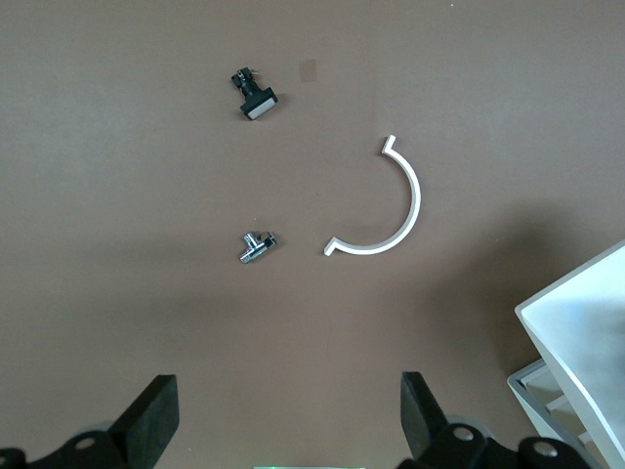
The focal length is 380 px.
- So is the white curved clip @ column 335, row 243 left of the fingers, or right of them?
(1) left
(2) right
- (2)
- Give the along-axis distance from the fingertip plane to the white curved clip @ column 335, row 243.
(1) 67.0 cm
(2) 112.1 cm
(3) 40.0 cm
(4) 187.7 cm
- (3)
